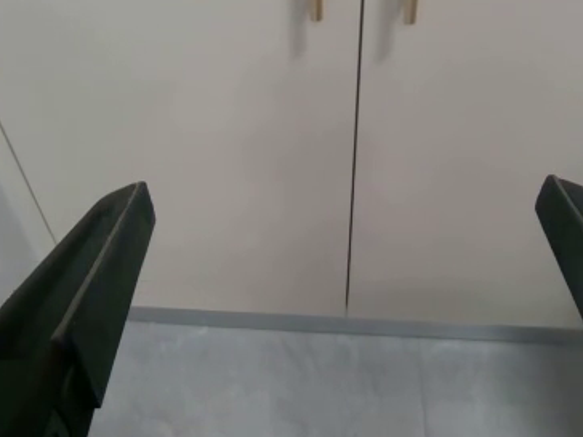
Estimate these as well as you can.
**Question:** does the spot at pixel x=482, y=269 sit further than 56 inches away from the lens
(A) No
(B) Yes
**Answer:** (A)

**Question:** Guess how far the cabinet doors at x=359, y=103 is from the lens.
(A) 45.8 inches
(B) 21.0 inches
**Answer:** (B)

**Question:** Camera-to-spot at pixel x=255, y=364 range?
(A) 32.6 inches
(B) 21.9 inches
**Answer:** (A)

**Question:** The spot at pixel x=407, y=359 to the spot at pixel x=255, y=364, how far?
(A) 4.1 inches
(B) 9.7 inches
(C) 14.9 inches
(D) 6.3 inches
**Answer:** (B)

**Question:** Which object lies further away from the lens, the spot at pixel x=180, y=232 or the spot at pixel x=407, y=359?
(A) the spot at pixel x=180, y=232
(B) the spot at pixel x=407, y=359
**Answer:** (B)

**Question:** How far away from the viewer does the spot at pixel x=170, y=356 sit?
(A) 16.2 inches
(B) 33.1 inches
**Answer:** (B)

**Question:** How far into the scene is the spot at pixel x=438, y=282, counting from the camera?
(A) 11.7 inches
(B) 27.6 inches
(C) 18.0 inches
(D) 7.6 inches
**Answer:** (B)

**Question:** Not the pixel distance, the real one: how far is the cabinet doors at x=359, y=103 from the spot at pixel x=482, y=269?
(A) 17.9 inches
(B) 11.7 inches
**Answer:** (B)

